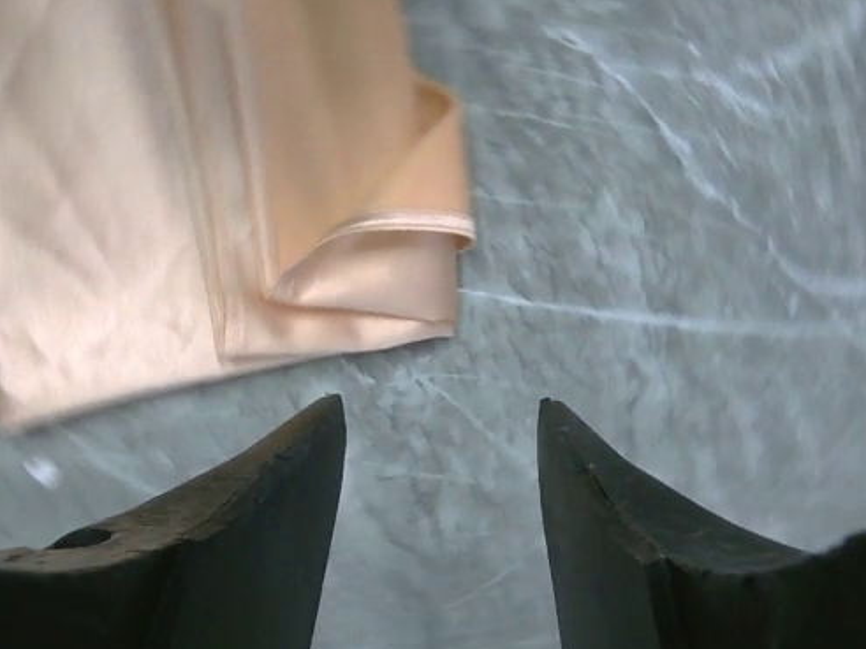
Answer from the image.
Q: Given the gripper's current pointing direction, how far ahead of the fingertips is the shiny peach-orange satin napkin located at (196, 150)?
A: about 4.9 inches
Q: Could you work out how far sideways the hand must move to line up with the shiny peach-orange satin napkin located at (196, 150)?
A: left 3.6 inches
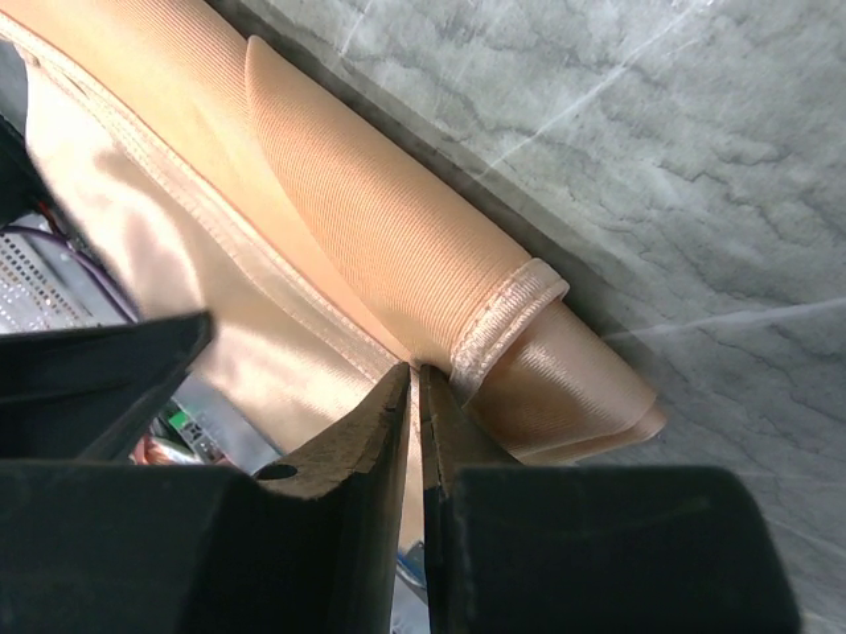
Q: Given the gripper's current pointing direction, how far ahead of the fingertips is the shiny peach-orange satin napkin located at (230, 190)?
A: about 1.7 inches
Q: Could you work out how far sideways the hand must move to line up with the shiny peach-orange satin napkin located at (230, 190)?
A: left 2.1 inches
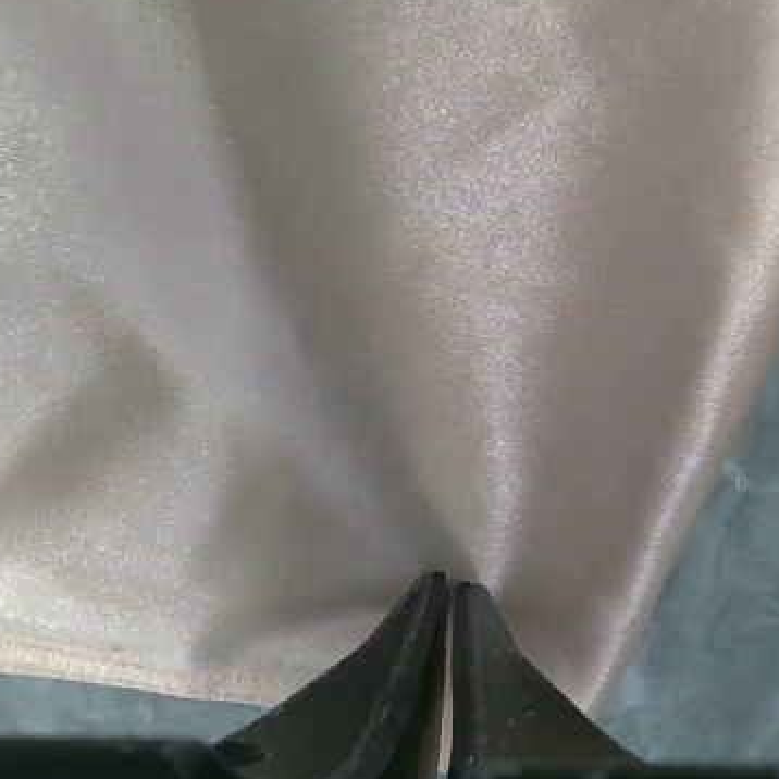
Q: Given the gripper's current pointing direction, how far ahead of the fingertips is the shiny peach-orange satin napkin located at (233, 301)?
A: about 0.7 inches
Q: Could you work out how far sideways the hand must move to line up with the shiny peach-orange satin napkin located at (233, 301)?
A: left 1.2 inches
